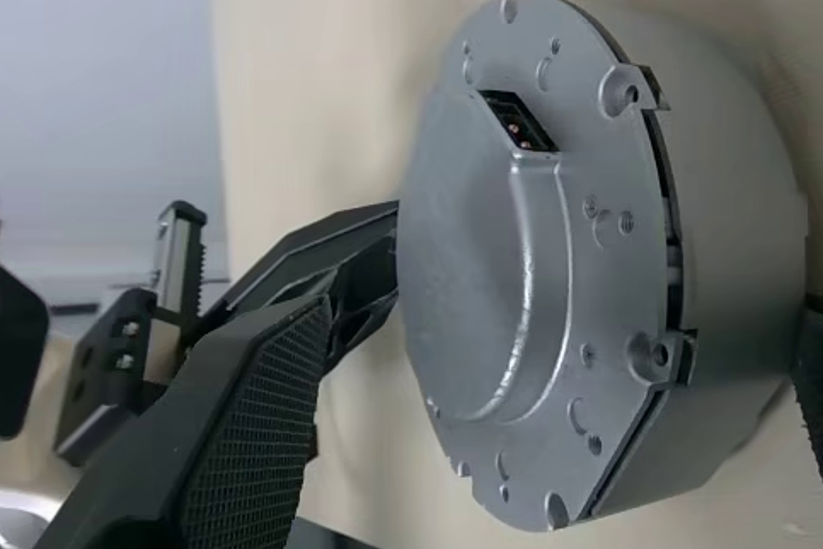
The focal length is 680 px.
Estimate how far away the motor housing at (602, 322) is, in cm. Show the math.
Actual span ~ 6.5 cm
Endpoints: (602, 24), (602, 515)
Apparent span = 515 - 24 = 491 px
Distance = focal length * actual span / apparent span = 680 * 6.5 / 491 = 9.0 cm
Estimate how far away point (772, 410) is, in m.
0.103
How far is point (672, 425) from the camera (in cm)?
8.6
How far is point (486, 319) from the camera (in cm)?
10.6
